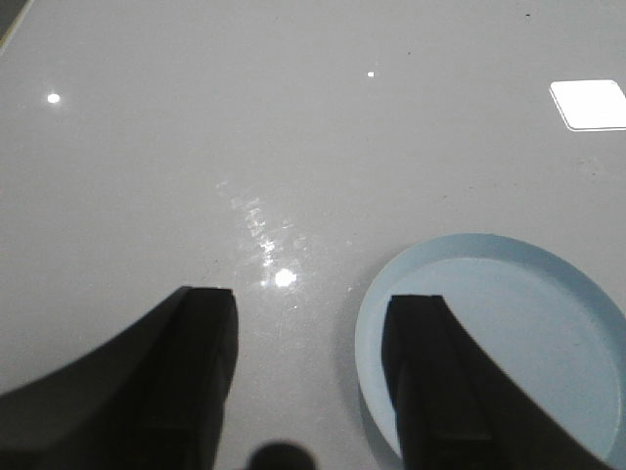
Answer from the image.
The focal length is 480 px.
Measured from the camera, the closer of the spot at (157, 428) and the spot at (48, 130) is the spot at (157, 428).
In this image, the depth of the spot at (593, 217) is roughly 39.2 centimetres.
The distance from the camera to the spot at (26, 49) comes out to 55.8 centimetres.
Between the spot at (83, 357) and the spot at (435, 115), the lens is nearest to the spot at (83, 357).
